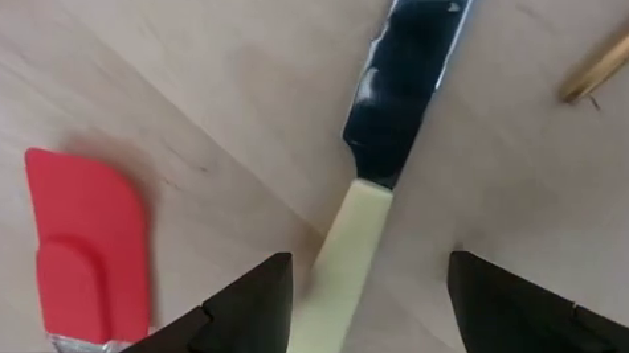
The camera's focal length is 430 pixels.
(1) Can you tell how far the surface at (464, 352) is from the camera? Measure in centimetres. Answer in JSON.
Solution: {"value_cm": 10.7}
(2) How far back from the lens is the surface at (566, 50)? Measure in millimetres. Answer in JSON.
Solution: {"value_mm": 80}
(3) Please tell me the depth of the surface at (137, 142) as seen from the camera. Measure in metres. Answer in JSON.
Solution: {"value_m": 0.106}
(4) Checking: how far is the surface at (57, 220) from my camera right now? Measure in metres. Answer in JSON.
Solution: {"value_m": 0.112}
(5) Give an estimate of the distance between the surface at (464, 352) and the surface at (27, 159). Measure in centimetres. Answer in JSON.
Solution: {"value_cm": 12.0}
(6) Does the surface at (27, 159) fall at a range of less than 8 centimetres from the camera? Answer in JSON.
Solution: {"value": false}
